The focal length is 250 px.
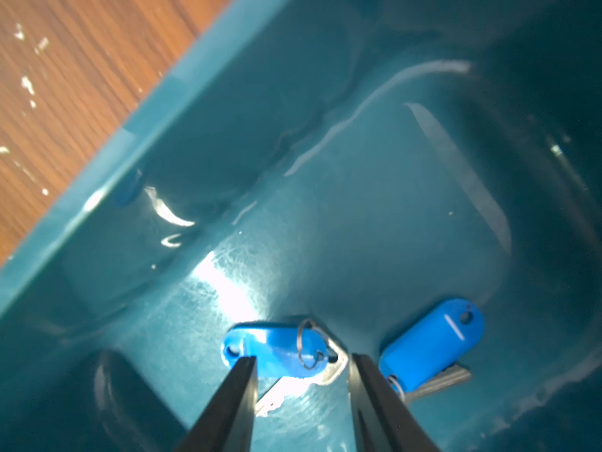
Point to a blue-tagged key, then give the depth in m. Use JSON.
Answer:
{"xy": [272, 353], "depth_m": 0.113}

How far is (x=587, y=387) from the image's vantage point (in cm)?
10.2

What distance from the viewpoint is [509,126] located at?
3.86 inches

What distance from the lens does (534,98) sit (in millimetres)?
91

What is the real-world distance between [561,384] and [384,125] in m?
0.124

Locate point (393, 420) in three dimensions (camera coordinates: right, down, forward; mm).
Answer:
(23, 46, 64)

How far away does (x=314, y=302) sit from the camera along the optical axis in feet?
0.374

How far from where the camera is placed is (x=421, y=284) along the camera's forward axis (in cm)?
11.1

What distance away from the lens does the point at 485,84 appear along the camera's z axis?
0.095 metres

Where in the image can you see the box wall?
(193, 117)

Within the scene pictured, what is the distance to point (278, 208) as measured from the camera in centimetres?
10.9

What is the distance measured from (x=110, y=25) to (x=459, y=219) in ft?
0.545

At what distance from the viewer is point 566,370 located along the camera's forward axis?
10.8 cm

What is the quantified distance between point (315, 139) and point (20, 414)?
14.4 centimetres

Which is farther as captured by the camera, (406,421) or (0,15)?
(0,15)

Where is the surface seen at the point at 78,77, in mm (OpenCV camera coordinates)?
(-98, -60, 107)

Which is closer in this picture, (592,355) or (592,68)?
(592,68)

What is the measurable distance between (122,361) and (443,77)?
177 mm
